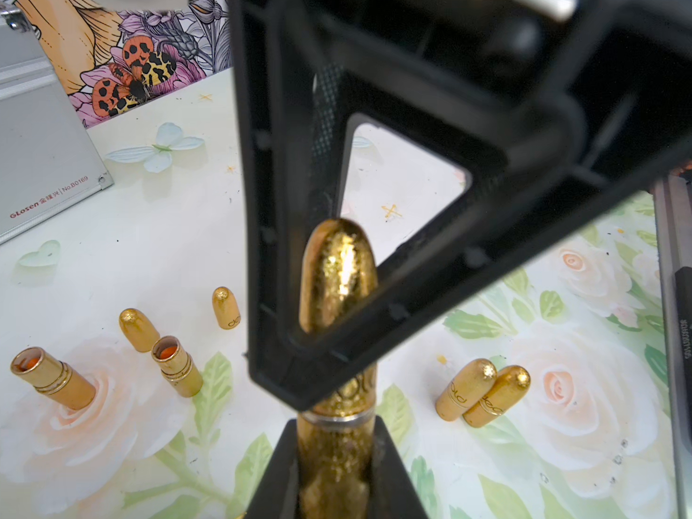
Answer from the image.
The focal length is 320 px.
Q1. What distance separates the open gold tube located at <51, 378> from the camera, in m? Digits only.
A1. 0.197

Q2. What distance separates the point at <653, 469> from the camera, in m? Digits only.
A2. 0.239

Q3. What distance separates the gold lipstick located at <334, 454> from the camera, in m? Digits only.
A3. 0.079

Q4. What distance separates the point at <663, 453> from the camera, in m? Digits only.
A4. 0.247

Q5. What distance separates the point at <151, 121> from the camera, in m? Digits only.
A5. 0.466

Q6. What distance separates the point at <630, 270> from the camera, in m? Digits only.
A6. 0.365

